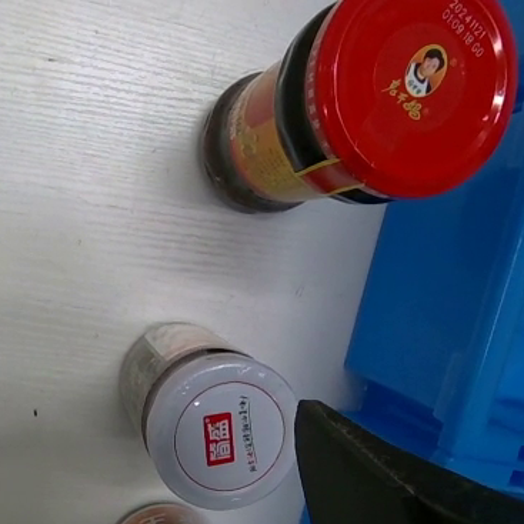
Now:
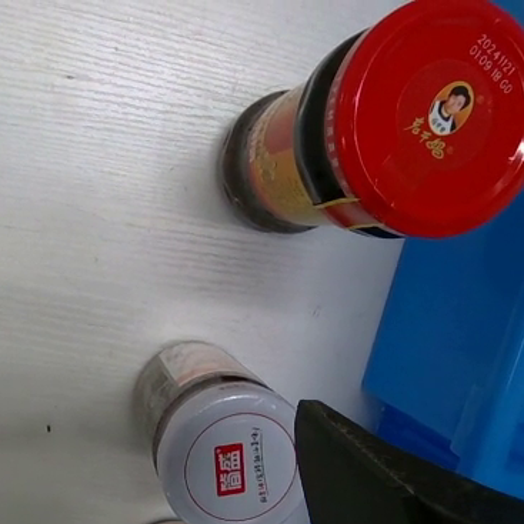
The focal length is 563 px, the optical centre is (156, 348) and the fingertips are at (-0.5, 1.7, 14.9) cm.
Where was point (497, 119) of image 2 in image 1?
[470, 80]
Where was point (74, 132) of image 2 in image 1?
[57, 114]
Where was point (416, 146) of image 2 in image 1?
[393, 107]
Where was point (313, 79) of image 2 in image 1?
[291, 50]
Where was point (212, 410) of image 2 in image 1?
[199, 380]
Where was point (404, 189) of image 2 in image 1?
[384, 149]
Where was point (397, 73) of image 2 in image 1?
[373, 37]
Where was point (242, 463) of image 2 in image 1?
[230, 432]
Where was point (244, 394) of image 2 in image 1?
[232, 363]
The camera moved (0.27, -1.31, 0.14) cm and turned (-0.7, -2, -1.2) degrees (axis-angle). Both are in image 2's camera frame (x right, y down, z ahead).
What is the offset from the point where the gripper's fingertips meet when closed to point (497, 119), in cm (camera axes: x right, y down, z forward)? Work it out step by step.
In image 1: (470, 80)
Lens distortion: small
Corrected for the turn = (470, 80) rotated by (0.7, 2, 1.2) degrees = (504, 73)
Disparity in y = 73 − 119 = -46 px
Pixels from centre = 73 − 348 = -275 px
Depth = (focal length × move down − pixels from centre × move ahead) / disparity = (563 × (-1.31) − (-275) × 0.14) / (-46) = (-737.53 − (-38.5)) / (-46) = -699.03 / (-46) = 15.2 cm
Right of the camera ≈ 9.4 cm
Down from the camera ≈ -6.3 cm
Offset = (right, down, depth) − fingertips = (9.4, -6.3, 15.2) − (-0.5, 1.7, 14.9) = (9.9, -8.0, 0.3) cm
Is that point where the fingertips would close? no
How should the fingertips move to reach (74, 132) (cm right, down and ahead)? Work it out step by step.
In image 1: (57, 114)
Lens distortion: small
Corrected for the turn = (57, 114) rotated by (0.7, 2, 1.2) degrees = (82, 105)
Disparity in y = 105 − 132 = -27 px
Pixels from centre = 105 − 348 = -243 px
Depth = (focal length × move down − pixels from centre × move ahead) / disparity = (563 × (-1.31) − (-243) × 0.14) / (-27) = (-737.53 − (-34.02)) / (-27) = -703.51 / (-27) = 26.1 cm
Right of the camera = (x − centre x) × depth / focal length = (74 − 156) × 26.1 / 563 = -3.8 cm
Down from the camera = (y − centre y) × depth / focal length = (132 − 348) × 26.1 / 563 = -10.0 cm
Offset = (right, down, depth) − fingertips = (-3.8, -10.0, 26.1) − (-0.5, 1.7, 14.9) = (-3.3, -11.7, 11.2) cm
Is that point where the fingertips would close? no
